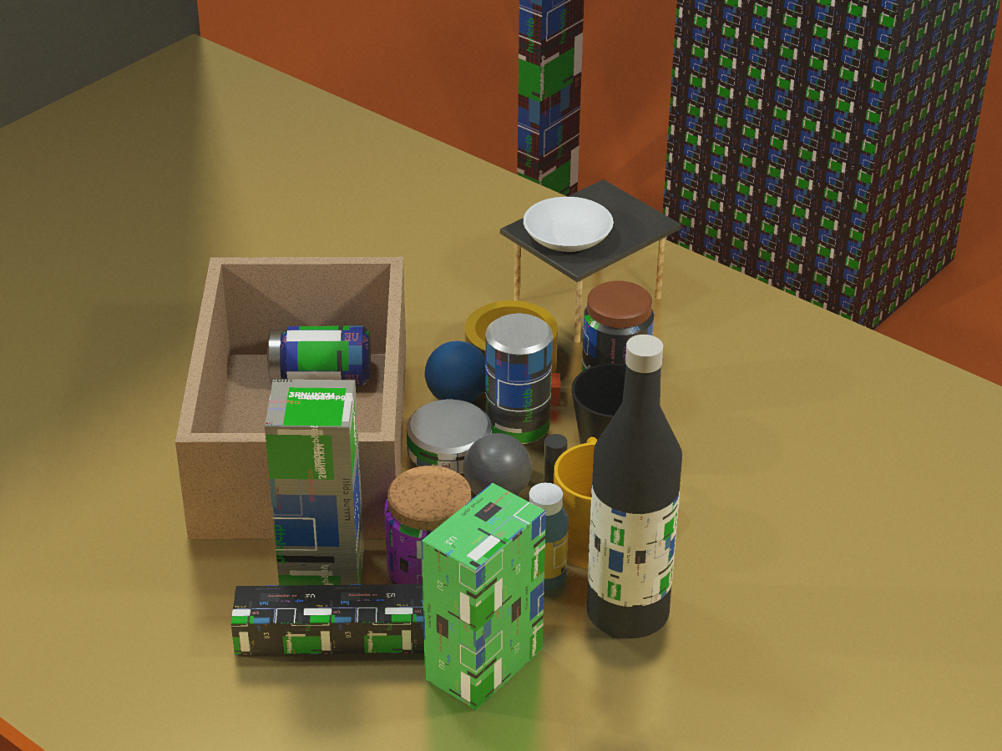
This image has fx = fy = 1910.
Query: In the actual world, the can at (445,433) is how far from the jar at (320,353)?
Result: About 0.6ft apart.
Query: Which object has the greater depth, the jar at (320,353) or the box at (315,481)?
Result: The jar is further away.
Query: Which one is deeper in the image, point (341,228) or the can at (445,433)?
Result: That would be point (341,228).
Query: Depth comparison between point (635,369) and the bowl at (568,223): which is farther?
Result: The bowl at (568,223) is more distant.
Query: Which one is closer to the lens, point (716,351) or point (51,614), in this image?
Result: It's point (51,614).
Query: The bowl at (568,223) is how far from point (341,228)?
Result: 1.0ft
